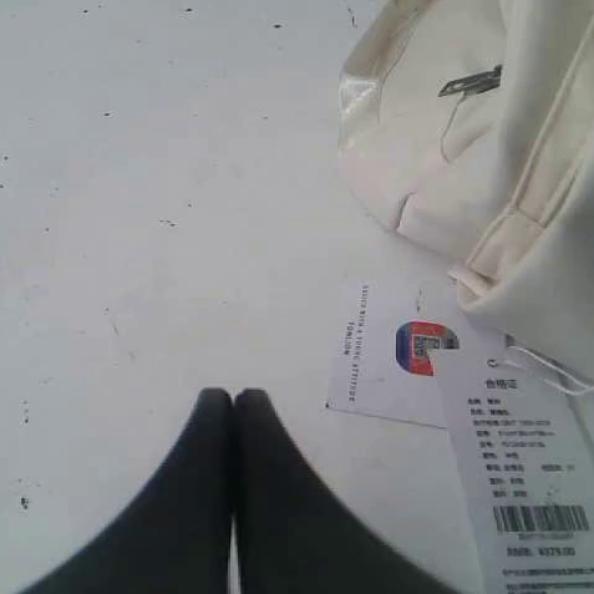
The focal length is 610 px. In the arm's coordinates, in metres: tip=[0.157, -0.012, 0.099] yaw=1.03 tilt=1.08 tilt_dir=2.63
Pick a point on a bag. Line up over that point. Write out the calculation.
Bag: at (495, 172)
Going straight down, the gripper lands at: (248, 569)
Error right in the image ≈ 0.080 m
Error up in the image ≈ 0.092 m
Image right, in the arm's axes = (cos(yaw), sin(yaw)) = (cos(1.03), sin(1.03)) = (0.515, 0.857)
Image up, in the arm's axes = (-sin(yaw), cos(yaw)) = (-0.857, 0.515)
Move = error right × image right + error up × image up = 0.080 × (0.515, 0.857) + 0.092 × (-0.857, 0.515) = (-0.038, 0.116) m
New position = tip + move = (0.157, -0.012) + (-0.038, 0.116) = (0.119, 0.104) m
Distance to move = √((-0.038)² + 0.116²) = 0.122 m
Lined up before the move (within 0.02 m)? 0.122 ≥ 0.02, so no
